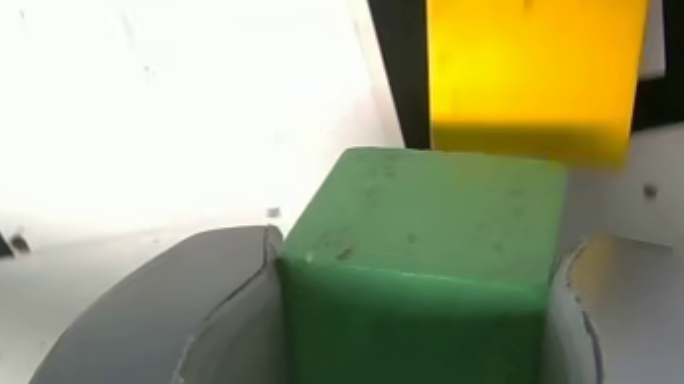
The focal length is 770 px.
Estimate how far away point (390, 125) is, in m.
0.252
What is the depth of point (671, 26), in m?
0.216
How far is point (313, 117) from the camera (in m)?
0.256
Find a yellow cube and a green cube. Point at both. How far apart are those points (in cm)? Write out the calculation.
Yellow cube: at (538, 0), depth ≈ 14.3 cm
Green cube: at (420, 377), depth ≈ 12.0 cm
Gap in the image plane ≈ 7.3 cm
Depth gap = 14.3 − 12.0 = 2.3 cm
Total distance = √(gap in the image plane² + depth gap²) = √(7.3² + 2.3²) = 7.7 cm
